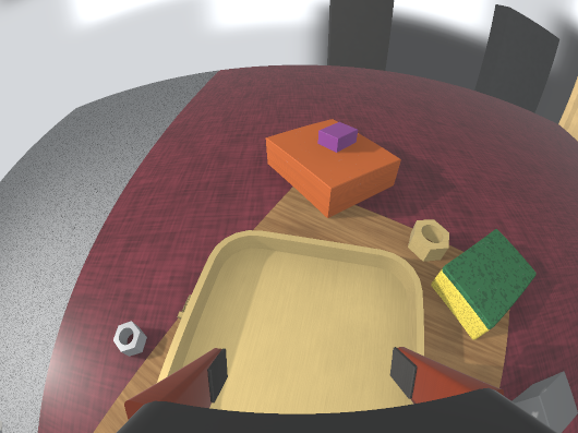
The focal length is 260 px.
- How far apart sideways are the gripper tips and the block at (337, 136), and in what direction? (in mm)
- Maybe 41 millimetres to the right.
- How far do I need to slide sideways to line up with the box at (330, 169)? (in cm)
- 3.1 centimetres to the right, approximately.
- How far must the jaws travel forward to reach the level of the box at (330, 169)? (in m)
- That'd be 0.141 metres.
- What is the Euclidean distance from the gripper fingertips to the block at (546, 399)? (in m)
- Distance is 0.194 metres.
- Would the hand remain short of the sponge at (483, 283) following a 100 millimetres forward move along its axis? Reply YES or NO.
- NO
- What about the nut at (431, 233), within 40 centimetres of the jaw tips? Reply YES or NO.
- YES
